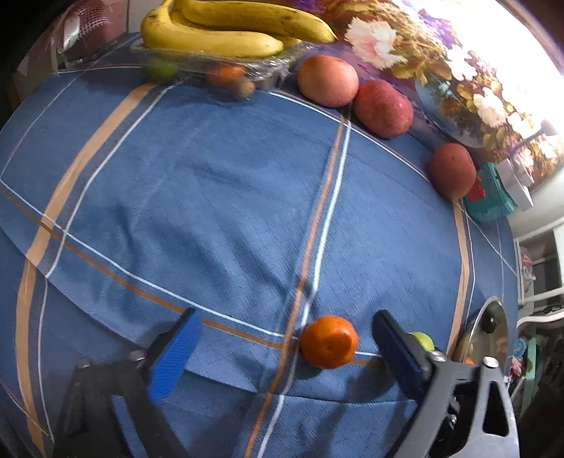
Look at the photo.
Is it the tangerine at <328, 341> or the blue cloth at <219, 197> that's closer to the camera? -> tangerine
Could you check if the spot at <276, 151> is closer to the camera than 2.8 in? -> no
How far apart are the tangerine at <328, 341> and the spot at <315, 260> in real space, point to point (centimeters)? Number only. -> 6.0
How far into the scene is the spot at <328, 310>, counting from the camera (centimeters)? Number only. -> 15.1
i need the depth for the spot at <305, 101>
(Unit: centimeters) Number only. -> 20.4
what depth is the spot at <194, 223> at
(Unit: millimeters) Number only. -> 138
